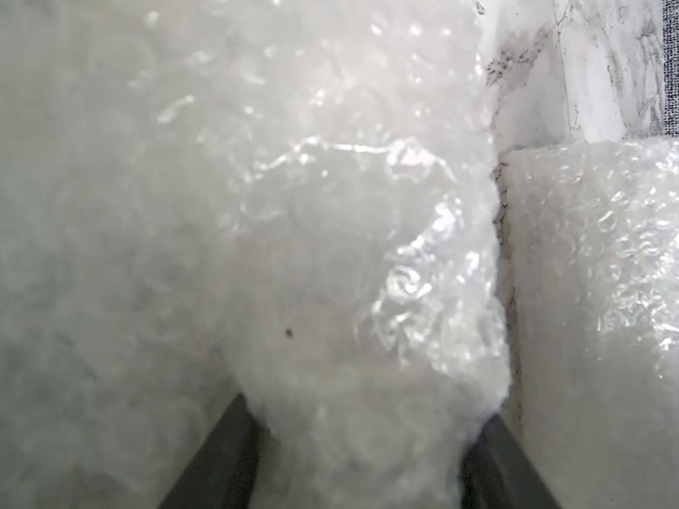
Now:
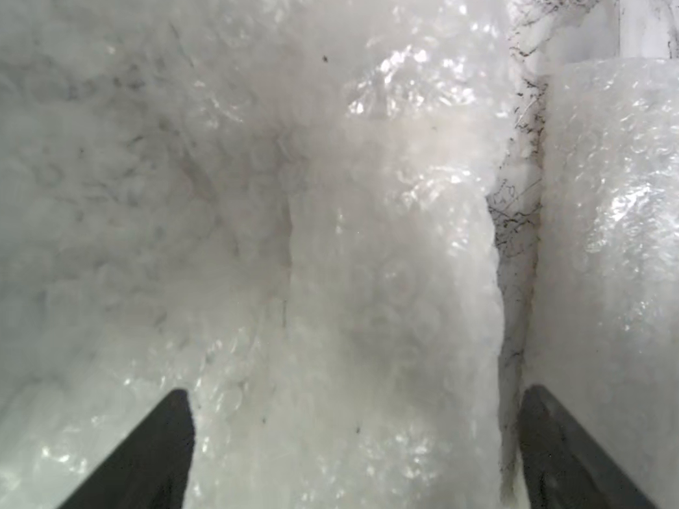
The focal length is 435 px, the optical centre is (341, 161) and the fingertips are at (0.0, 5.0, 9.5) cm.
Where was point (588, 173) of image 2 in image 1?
[570, 284]
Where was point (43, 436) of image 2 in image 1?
out of view
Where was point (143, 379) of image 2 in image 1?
out of view
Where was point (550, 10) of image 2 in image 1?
[495, 78]
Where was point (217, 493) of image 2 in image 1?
out of view
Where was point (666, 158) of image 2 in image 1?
[657, 259]
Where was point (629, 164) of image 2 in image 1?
[616, 272]
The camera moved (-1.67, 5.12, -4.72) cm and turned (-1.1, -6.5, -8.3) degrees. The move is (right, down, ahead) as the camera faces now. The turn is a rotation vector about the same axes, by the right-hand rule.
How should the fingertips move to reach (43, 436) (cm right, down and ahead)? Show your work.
Match in image 1: out of view, so can't triangulate
Estimated depth ≈ 10.8 cm
Right of the camera ≈ -7.5 cm
Down from the camera ≈ 6.4 cm
Offset = (right, down, depth) − fingertips = (-7.5, 6.4, 10.8) − (0.0, 5.0, 9.5) = (-7.5, 1.4, 1.3) cm
Is that point where the fingertips would close? no
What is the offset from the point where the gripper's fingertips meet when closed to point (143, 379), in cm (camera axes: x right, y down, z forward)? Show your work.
Match in image 1: out of view, so can't triangulate
Estimated depth ≈ 12.2 cm
Right of the camera ≈ -5.6 cm
Down from the camera ≈ 5.7 cm
Offset = (right, down, depth) − fingertips = (-5.6, 5.7, 12.2) − (0.0, 5.0, 9.5) = (-5.6, 0.7, 2.7) cm
Is that point where the fingertips would close? no
